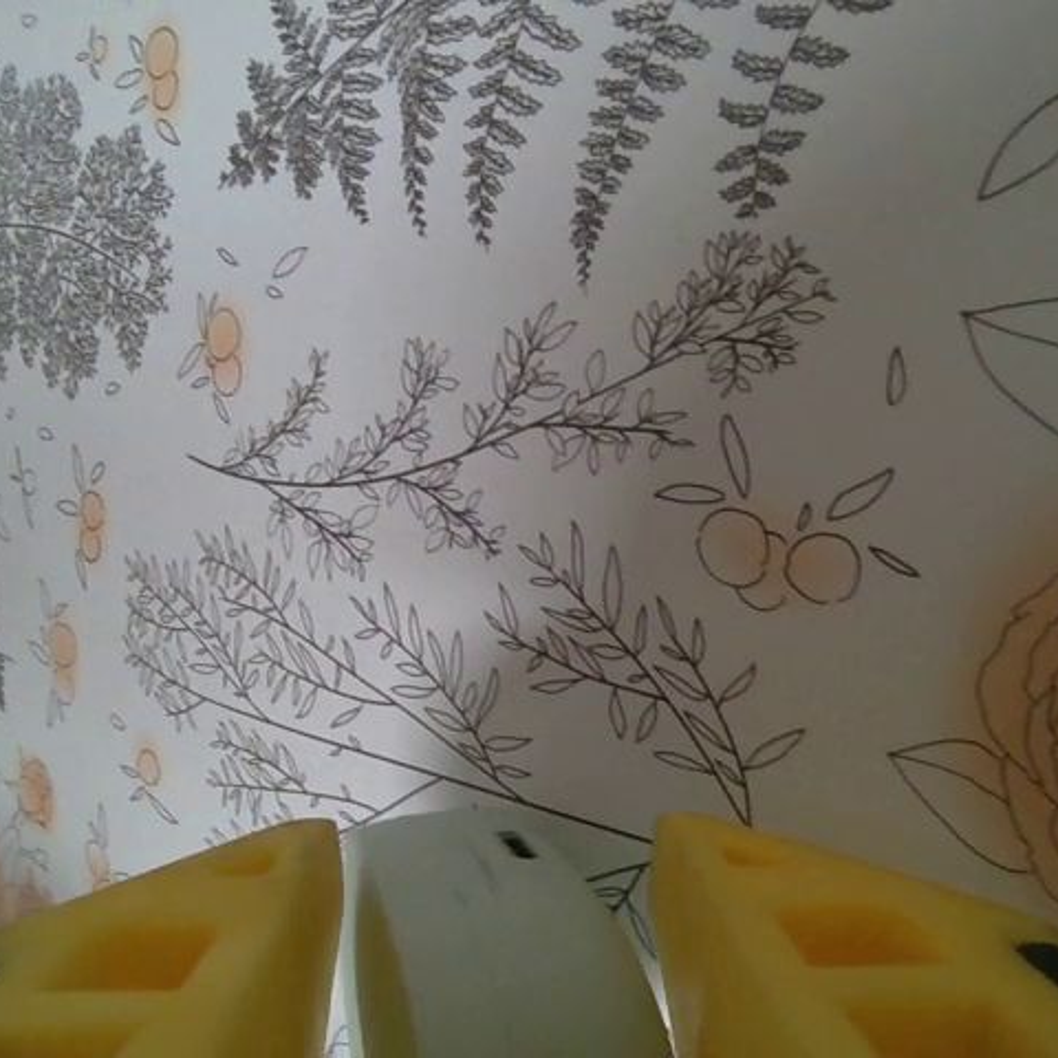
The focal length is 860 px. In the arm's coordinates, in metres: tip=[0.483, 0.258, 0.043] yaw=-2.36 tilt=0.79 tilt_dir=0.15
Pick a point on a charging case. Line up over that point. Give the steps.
Charging case: at (483, 953)
Spot straight below the gripper: (507, 851)
Error right in the image ~ 0.004 m
Error up in the image ~ -0.006 m
Image right, in the arm's axes = (cos(yaw), sin(yaw)) = (cos(-2.36), sin(-2.36)) = (-0.710, -0.704)
Image up, in the arm's axes = (-sin(yaw), cos(yaw)) = (0.704, -0.710)
Move = error right * image right + error up * image up = 0.004 * (-0.710, -0.704) + (-0.006) * (0.704, -0.710) = (-0.007, 0.001) m
New position = tip + move = (0.483, 0.258) + (-0.007, 0.001) = (0.476, 0.259) m
Distance to move = sqrt((-0.007)**2 + 0.001**2) = 0.007 m
Lined up to begin with (within 0.02 m)? 0.007 < 0.02, so yes
